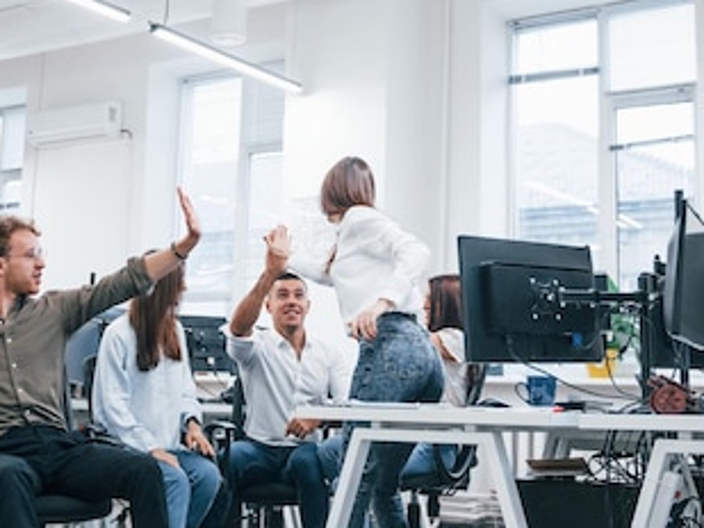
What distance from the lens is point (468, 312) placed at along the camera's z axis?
2694 millimetres

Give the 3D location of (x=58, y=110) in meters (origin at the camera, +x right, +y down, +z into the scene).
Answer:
(-2.47, -1.30, 8.76)

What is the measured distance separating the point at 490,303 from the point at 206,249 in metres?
5.91

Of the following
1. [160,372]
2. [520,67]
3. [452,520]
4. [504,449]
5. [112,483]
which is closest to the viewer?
[504,449]

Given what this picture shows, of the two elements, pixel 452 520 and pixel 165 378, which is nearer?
pixel 165 378

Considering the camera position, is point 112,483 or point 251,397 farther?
point 251,397

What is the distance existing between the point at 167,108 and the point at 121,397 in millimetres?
5636

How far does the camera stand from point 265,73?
22.8 feet

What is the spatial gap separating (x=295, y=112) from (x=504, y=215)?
1.56 metres

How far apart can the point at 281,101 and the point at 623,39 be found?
2.56 m

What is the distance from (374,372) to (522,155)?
473 cm

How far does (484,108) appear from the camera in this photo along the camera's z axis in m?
7.12

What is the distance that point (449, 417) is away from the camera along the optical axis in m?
2.30

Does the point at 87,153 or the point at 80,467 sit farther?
the point at 87,153

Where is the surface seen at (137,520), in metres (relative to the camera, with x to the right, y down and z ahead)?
(-0.56, 0.67, 2.73)

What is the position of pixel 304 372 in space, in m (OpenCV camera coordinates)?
(-0.18, 0.40, 3.95)

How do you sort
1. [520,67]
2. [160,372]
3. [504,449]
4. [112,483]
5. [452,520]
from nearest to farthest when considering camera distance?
[504,449], [112,483], [160,372], [452,520], [520,67]

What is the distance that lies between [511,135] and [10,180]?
15.8 feet

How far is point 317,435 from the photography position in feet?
13.3

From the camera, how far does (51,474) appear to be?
9.05 ft

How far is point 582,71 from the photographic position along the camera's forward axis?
722cm

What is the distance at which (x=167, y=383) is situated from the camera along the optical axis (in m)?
3.40

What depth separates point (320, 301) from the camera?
6888mm
